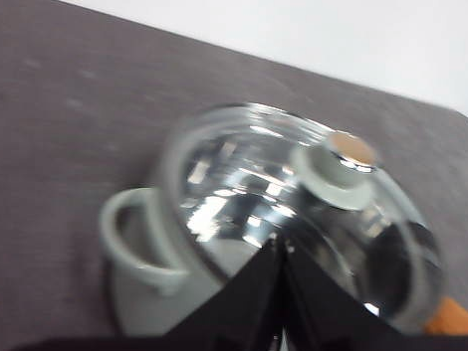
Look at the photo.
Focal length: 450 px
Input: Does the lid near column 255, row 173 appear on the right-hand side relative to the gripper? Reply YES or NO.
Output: NO.
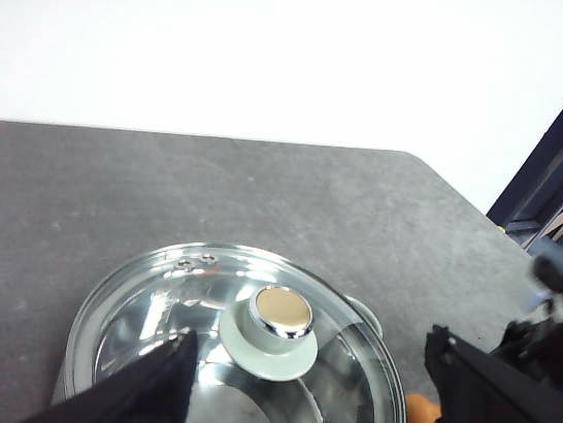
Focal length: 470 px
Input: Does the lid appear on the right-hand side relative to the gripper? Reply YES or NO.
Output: NO.
